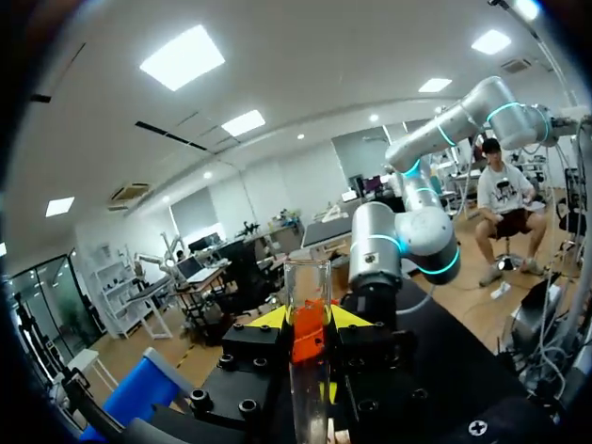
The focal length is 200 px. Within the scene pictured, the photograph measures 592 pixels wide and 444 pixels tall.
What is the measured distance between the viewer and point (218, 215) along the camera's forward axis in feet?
17.70

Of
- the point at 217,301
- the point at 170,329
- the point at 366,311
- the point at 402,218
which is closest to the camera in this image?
the point at 366,311

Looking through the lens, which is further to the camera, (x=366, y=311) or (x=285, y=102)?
(x=285, y=102)

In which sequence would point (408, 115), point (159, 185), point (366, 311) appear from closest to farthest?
point (366, 311)
point (159, 185)
point (408, 115)

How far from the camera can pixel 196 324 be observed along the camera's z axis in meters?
1.85

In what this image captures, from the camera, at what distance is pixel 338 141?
16.655 ft

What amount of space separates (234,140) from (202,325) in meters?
3.10

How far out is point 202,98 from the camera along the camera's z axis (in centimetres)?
175.7

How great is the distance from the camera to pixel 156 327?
8.491ft

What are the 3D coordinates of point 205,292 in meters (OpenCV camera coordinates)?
(-1.478, 1.111, 2.865)

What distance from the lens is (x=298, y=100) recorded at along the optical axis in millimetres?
2663

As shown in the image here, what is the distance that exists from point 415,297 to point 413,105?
15.552 feet

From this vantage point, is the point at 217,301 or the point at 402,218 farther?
the point at 217,301

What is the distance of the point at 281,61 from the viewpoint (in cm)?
162.1

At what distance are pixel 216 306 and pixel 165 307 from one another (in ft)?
8.44

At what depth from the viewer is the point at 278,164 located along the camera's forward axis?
5.14 meters

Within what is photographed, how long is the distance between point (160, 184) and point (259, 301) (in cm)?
375.4

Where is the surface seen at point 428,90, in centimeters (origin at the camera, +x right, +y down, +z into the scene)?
(266.4, -279.3, 278.0)

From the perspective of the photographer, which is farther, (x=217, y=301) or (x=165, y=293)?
(x=165, y=293)

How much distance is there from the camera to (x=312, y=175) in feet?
16.87

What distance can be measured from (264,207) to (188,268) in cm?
340.8

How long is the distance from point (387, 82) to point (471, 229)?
2.73 metres

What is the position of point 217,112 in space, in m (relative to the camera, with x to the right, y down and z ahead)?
(-1.041, -1.451, 2.209)
